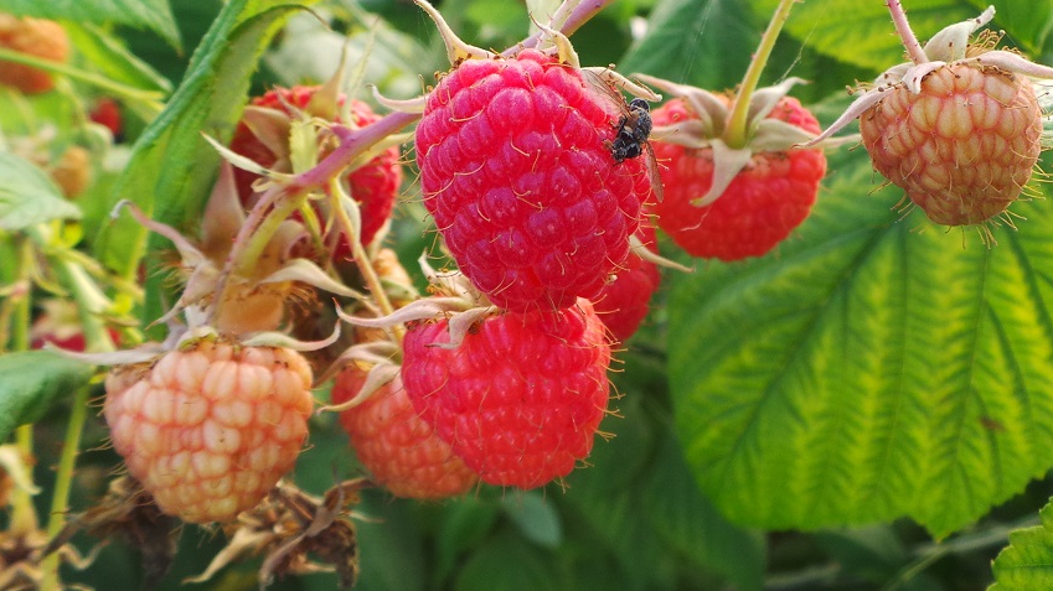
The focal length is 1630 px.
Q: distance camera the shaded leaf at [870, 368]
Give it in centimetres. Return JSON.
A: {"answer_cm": 20.0}
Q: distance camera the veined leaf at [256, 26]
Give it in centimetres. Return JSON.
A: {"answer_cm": 16.6}
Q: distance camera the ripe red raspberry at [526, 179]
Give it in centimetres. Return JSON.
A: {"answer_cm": 14.0}
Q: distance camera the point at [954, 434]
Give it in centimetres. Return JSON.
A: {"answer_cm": 19.8}
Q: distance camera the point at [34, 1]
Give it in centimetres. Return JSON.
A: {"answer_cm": 20.5}
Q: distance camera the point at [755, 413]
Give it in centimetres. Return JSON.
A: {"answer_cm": 20.4}
